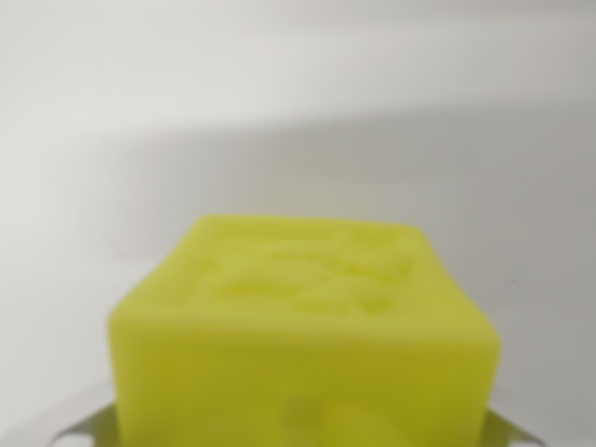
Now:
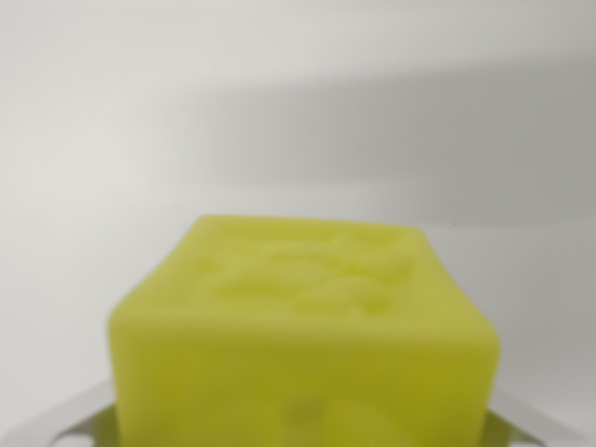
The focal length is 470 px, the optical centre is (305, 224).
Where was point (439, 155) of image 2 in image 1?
[495, 186]
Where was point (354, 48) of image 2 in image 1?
[375, 31]
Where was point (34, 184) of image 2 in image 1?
out of view
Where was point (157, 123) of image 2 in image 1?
[88, 140]
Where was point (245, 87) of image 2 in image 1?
[215, 87]
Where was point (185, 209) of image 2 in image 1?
[133, 260]
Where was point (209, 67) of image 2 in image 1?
[161, 58]
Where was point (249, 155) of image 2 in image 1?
[222, 185]
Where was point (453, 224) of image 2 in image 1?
[512, 281]
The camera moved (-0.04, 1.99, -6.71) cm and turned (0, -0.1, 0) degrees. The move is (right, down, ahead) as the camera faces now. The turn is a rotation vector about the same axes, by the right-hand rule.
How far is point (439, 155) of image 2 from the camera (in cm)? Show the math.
Same point in image 1: (495, 186)
Lens distortion: small
Corrected for the turn = (495, 186) rotated by (0, 0.1, 0) degrees = (496, 186)
Disparity in x = 496 − 439 = 57 px
Pixels from centre = 496 − 305 = 191 px
Depth = (focal length × move right − pixels from centre × move ahead) ÷ disparity = (470 × (-0.04) − 191 × (-6.71)) ÷ 57 = (-18.8 − (-1281.61)) ÷ 57 = 1262.81 ÷ 57 = 22.2 cm
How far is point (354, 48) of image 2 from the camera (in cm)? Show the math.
Same point in image 1: (375, 31)
Lens distortion: small
Corrected for the turn = (375, 31) rotated by (0, 0.1, 0) degrees = (376, 31)
Disparity in x = 376 − 354 = 22 px
Pixels from centre = 376 − 305 = 71 px
Depth = (focal length × move right − pixels from centre × move ahead) ÷ disparity = (470 × (-0.04) − 71 × (-6.71)) ÷ 22 = (-18.8 − (-476.41)) ÷ 22 = 457.61 ÷ 22 = 20.8 cm
